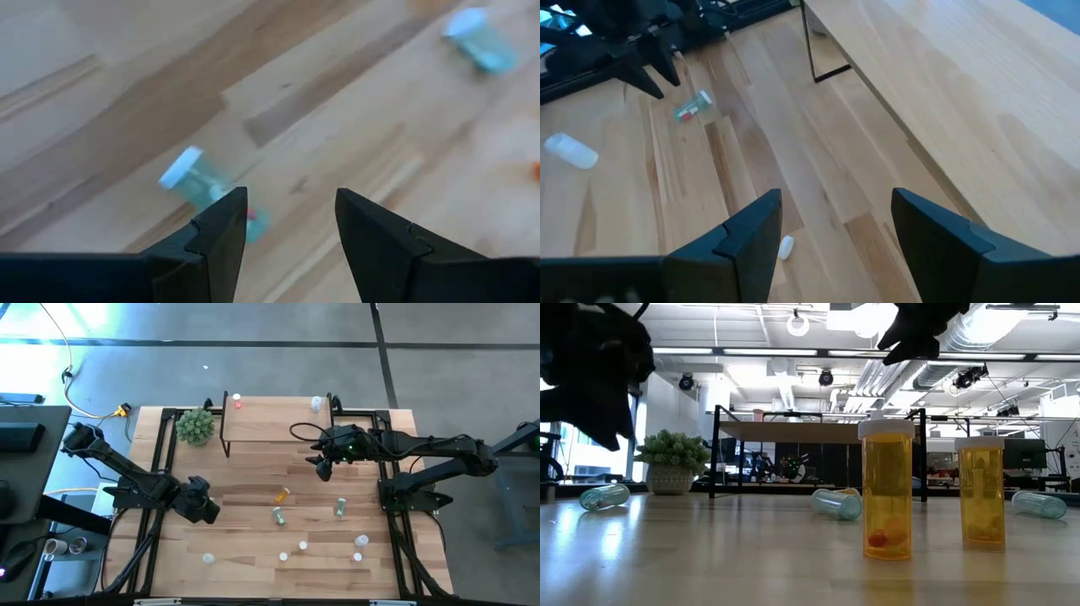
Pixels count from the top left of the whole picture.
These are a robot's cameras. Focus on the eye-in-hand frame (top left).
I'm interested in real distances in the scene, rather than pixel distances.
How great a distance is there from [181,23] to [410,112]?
0.626 ft

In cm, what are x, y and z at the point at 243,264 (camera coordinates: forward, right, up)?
(18.6, -1.9, -7.6)

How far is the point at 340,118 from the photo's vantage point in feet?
0.692

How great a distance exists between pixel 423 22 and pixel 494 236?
212 mm

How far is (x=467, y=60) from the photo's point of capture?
9.89 inches

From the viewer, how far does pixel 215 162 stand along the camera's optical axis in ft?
0.598

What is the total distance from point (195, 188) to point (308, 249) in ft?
0.307

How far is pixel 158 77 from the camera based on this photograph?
173 millimetres

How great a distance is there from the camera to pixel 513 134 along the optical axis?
10.53 inches

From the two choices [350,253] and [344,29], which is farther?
[344,29]

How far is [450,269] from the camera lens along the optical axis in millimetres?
50

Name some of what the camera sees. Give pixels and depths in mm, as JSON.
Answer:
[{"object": "green bottle", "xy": [202, 183], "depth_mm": 179}]

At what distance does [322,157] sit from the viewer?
20.6cm

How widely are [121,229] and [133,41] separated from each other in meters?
0.117

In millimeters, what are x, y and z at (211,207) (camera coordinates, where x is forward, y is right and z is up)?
(85, -19, -17)

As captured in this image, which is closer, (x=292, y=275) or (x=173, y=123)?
(x=173, y=123)

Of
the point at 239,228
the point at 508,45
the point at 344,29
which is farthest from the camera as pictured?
the point at 508,45

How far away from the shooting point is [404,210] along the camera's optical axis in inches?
8.94
